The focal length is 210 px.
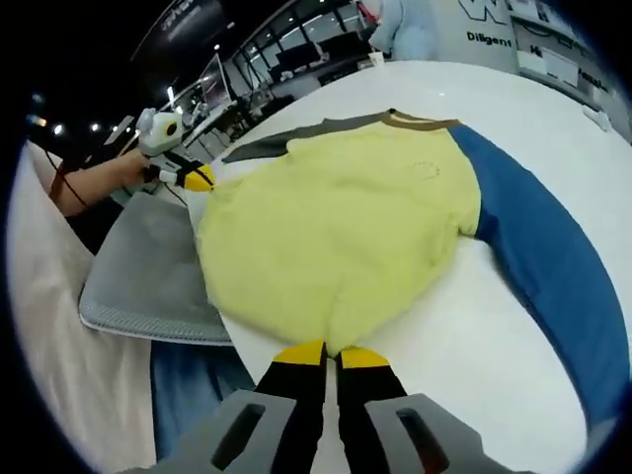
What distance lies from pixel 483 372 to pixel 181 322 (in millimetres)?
268

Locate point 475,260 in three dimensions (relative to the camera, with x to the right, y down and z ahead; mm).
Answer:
(117, 10, 135)

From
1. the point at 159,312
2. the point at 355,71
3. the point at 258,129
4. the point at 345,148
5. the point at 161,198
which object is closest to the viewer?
the point at 159,312

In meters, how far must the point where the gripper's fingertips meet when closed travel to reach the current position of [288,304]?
0.052

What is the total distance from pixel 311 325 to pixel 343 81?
36.18 inches

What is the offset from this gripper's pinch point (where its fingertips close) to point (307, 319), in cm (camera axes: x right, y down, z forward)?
(-2.5, -0.4, 1.6)

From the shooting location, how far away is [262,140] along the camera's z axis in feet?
1.604

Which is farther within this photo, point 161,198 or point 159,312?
point 161,198

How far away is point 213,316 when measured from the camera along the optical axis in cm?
21.2

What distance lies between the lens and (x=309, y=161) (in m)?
0.277

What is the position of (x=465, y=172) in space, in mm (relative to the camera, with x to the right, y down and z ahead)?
(146, -80, 175)

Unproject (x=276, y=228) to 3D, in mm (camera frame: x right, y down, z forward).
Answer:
(-55, -21, 223)

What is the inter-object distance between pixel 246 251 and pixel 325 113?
16.43 inches

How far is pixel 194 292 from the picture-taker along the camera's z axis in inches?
9.16

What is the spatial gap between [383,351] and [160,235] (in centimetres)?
39.7

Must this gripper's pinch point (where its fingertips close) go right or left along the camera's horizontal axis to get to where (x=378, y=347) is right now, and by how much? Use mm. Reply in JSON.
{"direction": "right", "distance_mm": 24}

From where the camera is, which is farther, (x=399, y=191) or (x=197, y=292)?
(x=197, y=292)

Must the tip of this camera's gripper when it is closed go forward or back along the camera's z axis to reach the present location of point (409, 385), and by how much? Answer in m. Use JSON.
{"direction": "back", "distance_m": 0.020}

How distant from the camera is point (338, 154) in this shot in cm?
26.6

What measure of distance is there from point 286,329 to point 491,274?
163 millimetres

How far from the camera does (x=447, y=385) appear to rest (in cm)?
9.6

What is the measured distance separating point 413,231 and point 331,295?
0.270 feet

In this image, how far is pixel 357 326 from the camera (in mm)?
126

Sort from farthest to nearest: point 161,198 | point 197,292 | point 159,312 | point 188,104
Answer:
point 188,104, point 161,198, point 197,292, point 159,312

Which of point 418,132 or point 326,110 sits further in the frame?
point 326,110

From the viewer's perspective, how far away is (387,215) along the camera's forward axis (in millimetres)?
180

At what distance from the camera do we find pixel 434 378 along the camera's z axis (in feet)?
0.339
